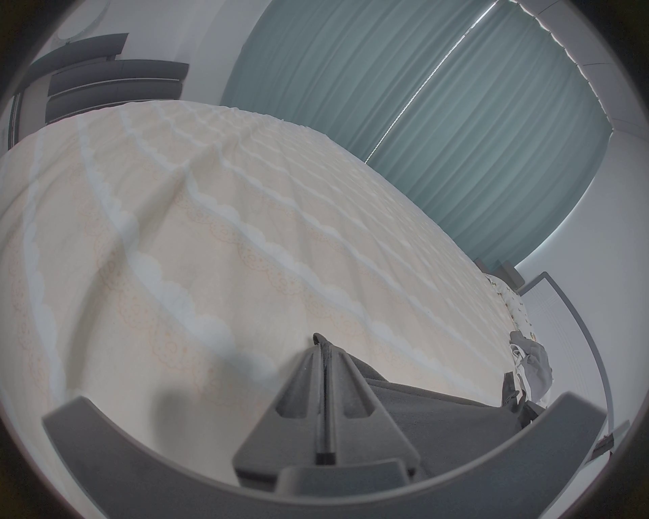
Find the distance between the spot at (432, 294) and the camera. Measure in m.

About 0.252 m.

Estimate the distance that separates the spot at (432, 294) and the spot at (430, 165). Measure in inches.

About 49.7 in.

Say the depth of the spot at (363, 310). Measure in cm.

About 14.7 cm.

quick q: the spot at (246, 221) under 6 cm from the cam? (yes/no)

No.

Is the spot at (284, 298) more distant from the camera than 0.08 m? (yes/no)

Yes.

